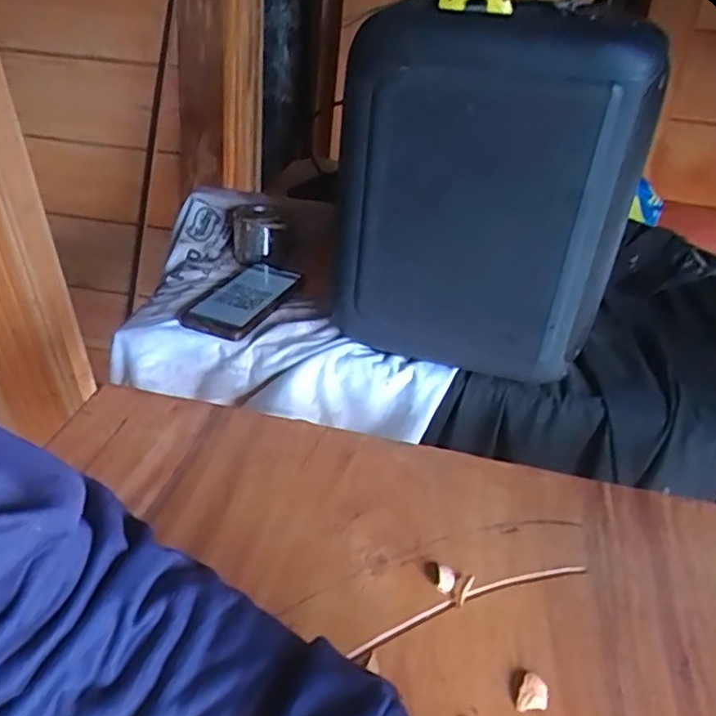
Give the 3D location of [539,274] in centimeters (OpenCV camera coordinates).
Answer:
(15.6, -7.3, 56.0)

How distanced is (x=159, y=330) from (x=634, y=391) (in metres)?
0.499

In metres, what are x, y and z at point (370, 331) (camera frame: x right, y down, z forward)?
(0.013, -0.027, 0.654)

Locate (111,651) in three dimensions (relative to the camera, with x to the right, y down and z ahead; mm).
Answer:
(-97, 116, 254)

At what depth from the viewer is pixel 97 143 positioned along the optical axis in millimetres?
1676

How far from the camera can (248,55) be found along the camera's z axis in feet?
5.168

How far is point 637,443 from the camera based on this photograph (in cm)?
64.5

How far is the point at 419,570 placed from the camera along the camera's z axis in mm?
430

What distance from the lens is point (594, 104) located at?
493mm

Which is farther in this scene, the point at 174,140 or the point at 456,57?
the point at 174,140

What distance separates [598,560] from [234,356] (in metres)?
0.402

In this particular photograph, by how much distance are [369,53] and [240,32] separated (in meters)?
1.149

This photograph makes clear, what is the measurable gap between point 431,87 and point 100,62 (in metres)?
1.376

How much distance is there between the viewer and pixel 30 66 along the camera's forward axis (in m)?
1.619

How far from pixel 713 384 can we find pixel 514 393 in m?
0.224

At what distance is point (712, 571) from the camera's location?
0.452 metres

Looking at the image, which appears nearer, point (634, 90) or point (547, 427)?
point (634, 90)

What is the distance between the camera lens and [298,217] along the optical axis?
0.909m

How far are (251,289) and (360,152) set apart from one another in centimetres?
26.0

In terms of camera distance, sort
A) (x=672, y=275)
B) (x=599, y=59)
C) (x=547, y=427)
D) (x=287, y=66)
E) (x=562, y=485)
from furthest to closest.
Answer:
(x=287, y=66), (x=672, y=275), (x=547, y=427), (x=562, y=485), (x=599, y=59)

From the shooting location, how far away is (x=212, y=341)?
682mm

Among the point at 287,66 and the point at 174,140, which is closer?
the point at 174,140

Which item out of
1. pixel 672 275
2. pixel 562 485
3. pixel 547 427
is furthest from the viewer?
pixel 672 275
